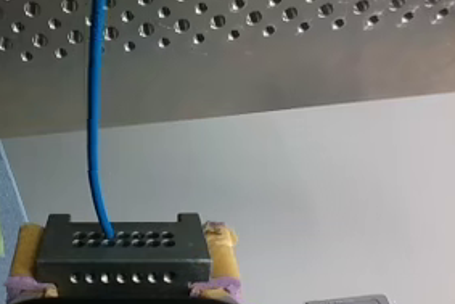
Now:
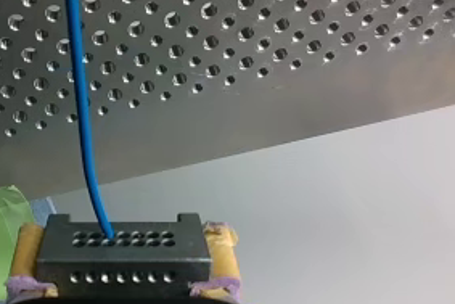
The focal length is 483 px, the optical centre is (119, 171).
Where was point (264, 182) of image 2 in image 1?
[224, 151]
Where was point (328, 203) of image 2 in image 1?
[284, 179]
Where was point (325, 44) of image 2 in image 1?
[302, 13]
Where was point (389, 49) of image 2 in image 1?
[366, 27]
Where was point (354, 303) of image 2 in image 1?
[295, 278]
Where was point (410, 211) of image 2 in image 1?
[362, 197]
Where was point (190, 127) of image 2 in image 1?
[152, 84]
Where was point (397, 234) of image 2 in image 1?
[346, 217]
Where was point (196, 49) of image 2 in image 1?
out of view
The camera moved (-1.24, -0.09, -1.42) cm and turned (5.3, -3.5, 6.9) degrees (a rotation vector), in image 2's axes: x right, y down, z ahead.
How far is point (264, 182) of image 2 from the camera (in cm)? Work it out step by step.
Match in image 1: (224, 151)
Lens distortion: small
With the camera's turn undone = (224, 151) rotated by (-5.3, 3.5, -6.9) degrees = (255, 181)
Shift in x = 255 − 264 = -9 px, too small to triangulate
Estimated depth ≈ 46.2 cm
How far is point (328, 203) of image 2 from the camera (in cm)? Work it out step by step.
Match in image 1: (284, 179)
Lens distortion: small
With the camera's turn undone = (284, 179) rotated by (-5.3, 3.5, -6.9) degrees = (321, 202)
Shift in x = 321 − 328 = -7 px, too small to triangulate
Estimated depth ≈ 48.3 cm
